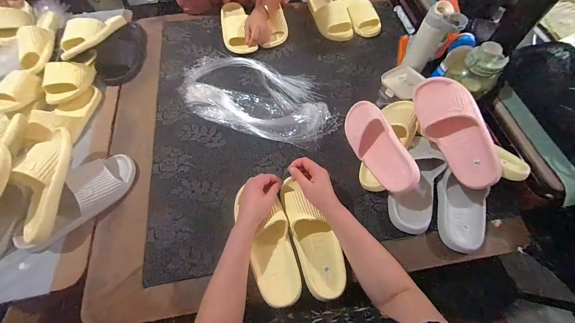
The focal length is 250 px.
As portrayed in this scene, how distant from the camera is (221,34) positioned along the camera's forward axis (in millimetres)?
872

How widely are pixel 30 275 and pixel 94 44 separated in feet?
2.002

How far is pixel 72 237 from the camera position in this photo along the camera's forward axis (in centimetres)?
54.9

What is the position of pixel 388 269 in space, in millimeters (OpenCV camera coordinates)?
(193, 207, 476)

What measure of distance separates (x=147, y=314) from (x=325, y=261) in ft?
1.228

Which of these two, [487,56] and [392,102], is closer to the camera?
[487,56]

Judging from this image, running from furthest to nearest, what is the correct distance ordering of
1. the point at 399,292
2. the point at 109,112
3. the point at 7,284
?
the point at 109,112 > the point at 7,284 > the point at 399,292

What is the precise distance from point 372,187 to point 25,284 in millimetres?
777

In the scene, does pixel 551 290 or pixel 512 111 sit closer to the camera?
pixel 512 111

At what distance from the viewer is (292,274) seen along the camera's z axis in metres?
0.506

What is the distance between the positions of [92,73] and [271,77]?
532 millimetres

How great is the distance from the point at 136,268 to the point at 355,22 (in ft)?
3.207

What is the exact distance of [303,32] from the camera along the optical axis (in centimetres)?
88.6

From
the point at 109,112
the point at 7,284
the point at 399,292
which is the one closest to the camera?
the point at 399,292

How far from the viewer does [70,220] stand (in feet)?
1.775

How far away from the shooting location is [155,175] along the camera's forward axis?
0.626 meters

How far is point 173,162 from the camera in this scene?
0.643 m

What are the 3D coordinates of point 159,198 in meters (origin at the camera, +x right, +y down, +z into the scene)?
(-0.306, 0.090, 0.600)

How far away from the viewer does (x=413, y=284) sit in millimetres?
457

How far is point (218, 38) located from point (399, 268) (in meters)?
0.866

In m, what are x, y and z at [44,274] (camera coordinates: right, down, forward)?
(-0.518, 0.240, 0.532)

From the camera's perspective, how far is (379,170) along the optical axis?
0.557 meters

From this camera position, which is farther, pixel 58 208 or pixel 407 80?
pixel 407 80
